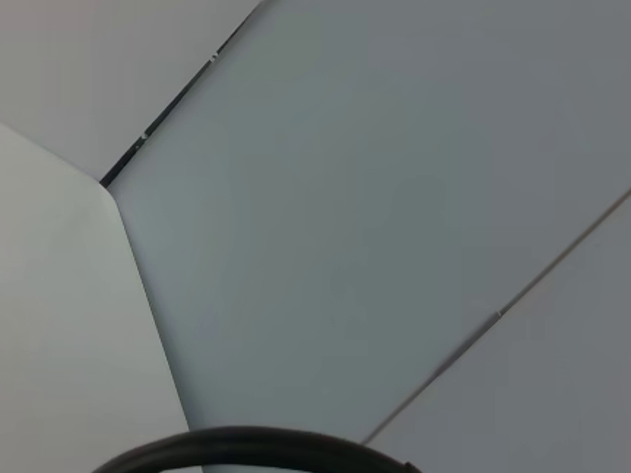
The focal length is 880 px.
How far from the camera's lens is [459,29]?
57.9 centimetres

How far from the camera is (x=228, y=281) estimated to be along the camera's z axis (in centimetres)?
62.6

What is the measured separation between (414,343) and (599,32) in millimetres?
203

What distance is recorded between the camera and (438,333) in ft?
1.591

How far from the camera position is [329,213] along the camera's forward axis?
58.6 centimetres

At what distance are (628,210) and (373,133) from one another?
19.6 cm

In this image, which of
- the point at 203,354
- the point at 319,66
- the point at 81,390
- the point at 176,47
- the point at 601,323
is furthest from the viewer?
the point at 176,47

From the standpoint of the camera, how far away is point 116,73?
73.7 cm

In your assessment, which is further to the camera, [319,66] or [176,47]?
[176,47]

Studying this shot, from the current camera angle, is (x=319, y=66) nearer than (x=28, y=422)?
No

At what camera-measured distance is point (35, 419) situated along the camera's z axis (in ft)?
1.513

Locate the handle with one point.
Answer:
(247, 447)

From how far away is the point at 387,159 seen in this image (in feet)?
1.872

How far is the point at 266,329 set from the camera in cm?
57.7

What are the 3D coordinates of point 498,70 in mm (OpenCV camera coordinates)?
(111, -101, 540)

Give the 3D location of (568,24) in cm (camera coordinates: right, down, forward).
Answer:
(14.7, -12.4, 52.1)

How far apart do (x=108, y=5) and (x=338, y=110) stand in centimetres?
21.7

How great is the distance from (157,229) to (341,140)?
19.0 centimetres
